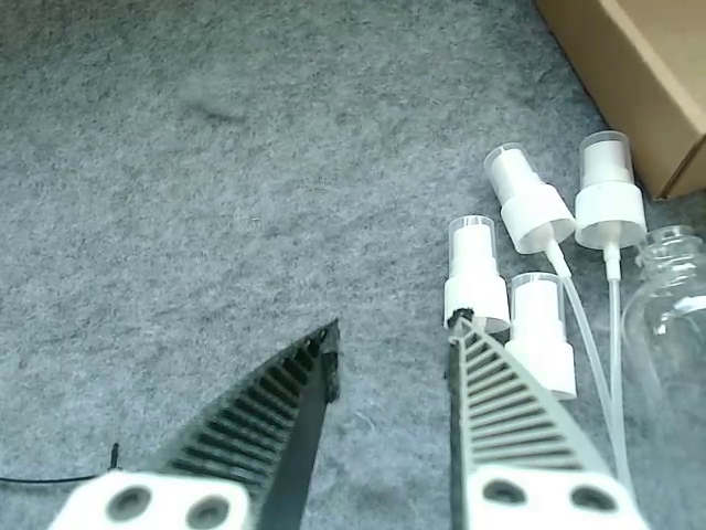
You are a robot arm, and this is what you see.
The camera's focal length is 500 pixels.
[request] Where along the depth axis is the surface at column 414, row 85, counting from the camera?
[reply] It's 23.9 cm away.
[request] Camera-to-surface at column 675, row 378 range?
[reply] It's about 17.1 cm away.
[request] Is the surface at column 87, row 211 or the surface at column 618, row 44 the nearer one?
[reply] The surface at column 618, row 44, it seems.
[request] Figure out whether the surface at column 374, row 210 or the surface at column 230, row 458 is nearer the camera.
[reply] Pretty sure it's the surface at column 230, row 458.
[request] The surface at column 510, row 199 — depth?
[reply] Close to 19.5 cm.
